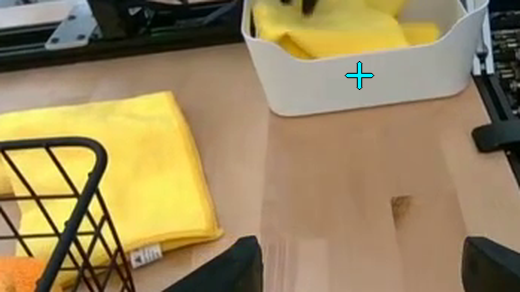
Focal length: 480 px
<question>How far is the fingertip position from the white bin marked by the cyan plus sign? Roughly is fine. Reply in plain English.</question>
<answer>About 12 inches straight-line.</answer>
